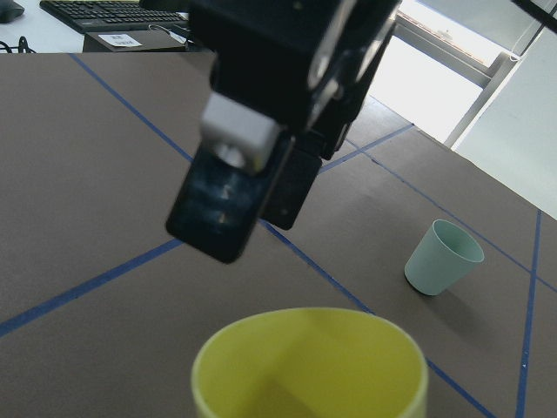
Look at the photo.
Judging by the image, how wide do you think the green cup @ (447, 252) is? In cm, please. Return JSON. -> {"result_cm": 6.6}
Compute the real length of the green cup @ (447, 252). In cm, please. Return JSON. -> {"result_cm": 10.2}
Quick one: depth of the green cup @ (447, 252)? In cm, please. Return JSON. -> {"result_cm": 50.2}
